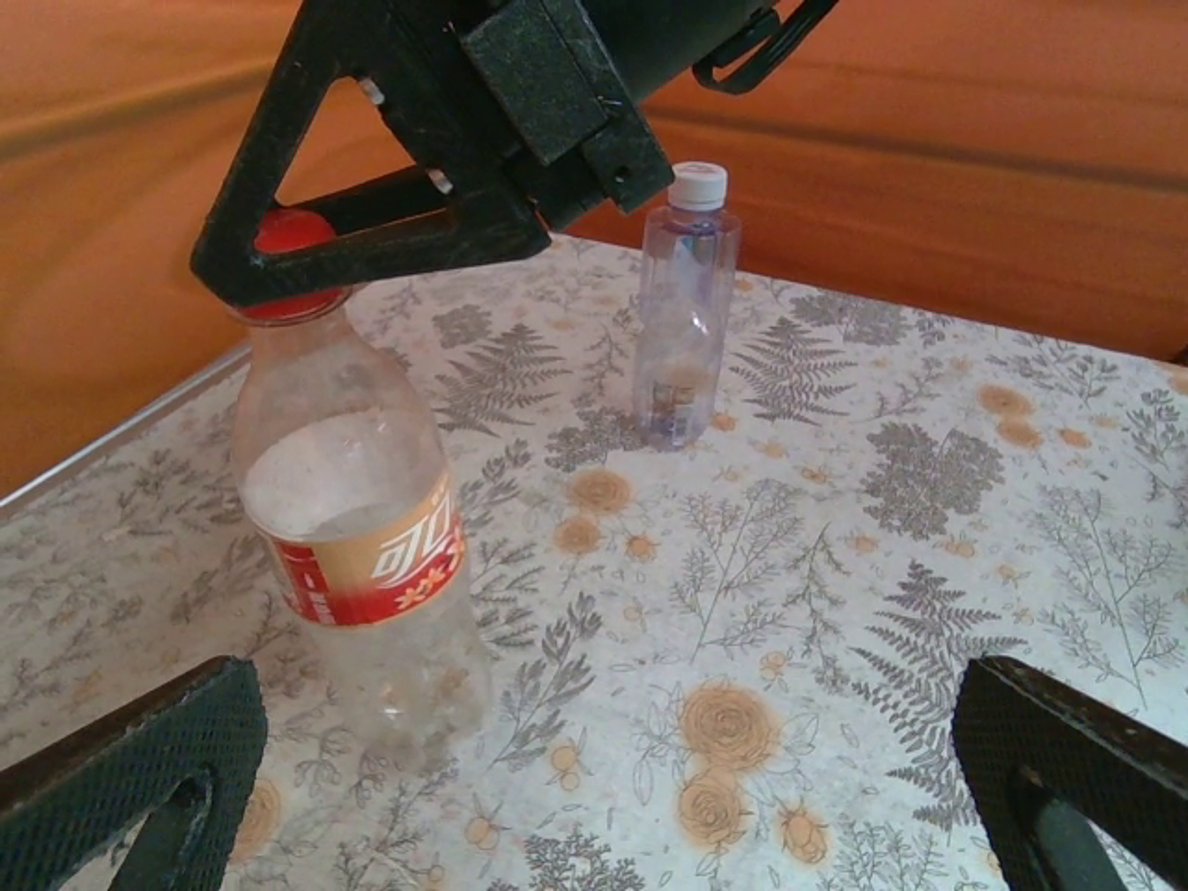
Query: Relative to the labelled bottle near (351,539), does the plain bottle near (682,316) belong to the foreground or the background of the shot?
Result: The background.
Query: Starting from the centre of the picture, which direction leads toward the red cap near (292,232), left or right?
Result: Left.
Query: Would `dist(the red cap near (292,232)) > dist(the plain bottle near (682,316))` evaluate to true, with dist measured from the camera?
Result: No.
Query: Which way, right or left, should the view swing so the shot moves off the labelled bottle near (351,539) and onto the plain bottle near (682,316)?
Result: Right.
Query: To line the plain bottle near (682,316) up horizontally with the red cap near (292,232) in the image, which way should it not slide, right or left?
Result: Right.
